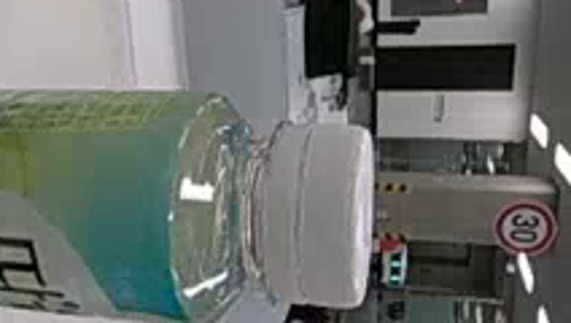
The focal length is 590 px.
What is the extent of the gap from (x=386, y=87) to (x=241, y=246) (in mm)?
9588

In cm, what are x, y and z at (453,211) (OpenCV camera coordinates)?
(194.9, 58.9, 690.3)

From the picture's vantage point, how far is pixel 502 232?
4781mm

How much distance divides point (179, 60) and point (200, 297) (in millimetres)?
353

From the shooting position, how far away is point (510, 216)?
4.721 m

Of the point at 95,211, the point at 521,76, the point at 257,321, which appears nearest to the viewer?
the point at 95,211

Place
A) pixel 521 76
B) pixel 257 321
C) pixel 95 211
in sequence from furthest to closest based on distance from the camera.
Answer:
pixel 521 76, pixel 257 321, pixel 95 211

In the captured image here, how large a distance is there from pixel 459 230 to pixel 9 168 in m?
7.167

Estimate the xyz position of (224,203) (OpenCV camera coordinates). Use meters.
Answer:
(-0.013, 0.009, 0.125)

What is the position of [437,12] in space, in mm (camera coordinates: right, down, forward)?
(2251, -2224, 8906)

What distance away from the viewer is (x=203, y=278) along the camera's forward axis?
12.3 cm

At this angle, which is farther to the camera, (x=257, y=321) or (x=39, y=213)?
(x=257, y=321)

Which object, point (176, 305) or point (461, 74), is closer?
point (176, 305)

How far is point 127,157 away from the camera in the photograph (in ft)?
0.385

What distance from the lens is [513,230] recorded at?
187.39 inches

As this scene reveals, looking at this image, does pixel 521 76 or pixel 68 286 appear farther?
pixel 521 76

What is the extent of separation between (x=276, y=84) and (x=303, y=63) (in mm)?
1016

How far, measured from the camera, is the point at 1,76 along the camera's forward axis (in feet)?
0.747

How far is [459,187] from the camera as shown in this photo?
6.869 m

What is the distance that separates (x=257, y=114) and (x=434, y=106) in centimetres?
925.3

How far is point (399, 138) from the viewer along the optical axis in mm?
9701

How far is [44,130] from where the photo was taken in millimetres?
124
